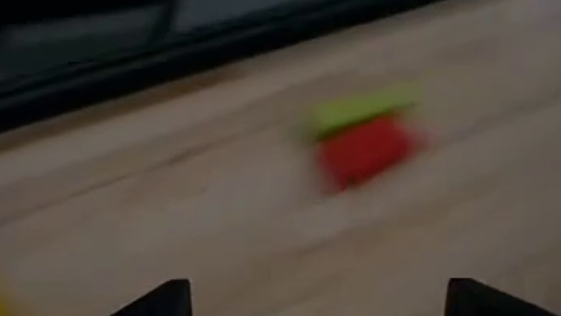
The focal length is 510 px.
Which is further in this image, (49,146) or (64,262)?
(49,146)

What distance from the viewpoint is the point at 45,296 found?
24.8 centimetres

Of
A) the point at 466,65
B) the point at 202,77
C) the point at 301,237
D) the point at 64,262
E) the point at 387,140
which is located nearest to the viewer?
the point at 64,262

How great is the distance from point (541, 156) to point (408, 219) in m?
0.117

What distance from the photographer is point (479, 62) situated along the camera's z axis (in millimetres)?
407

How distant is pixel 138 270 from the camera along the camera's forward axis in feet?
0.863

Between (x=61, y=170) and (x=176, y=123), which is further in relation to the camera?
(x=176, y=123)

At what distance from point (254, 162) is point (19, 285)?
5.77 inches

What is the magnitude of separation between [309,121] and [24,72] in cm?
18.2

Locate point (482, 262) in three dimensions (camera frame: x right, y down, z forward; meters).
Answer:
(0.115, 0.060, 0.289)

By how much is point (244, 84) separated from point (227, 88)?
0.013 meters

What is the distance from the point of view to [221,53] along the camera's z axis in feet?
1.218

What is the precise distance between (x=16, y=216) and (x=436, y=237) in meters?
0.237

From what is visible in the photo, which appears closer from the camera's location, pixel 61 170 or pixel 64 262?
pixel 64 262

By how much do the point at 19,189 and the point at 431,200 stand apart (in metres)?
0.242

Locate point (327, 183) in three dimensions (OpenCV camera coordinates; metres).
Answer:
(0.028, 0.016, 0.314)

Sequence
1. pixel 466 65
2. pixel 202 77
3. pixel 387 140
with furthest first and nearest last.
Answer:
pixel 466 65 > pixel 202 77 > pixel 387 140

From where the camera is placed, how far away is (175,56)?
13.93 inches

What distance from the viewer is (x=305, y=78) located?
1.227 feet

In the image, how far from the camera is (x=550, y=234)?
12.13 inches

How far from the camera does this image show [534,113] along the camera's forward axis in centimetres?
37.7

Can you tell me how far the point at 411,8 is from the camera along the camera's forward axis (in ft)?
1.455

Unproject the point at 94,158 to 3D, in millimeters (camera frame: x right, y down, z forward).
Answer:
(-112, 0, 307)
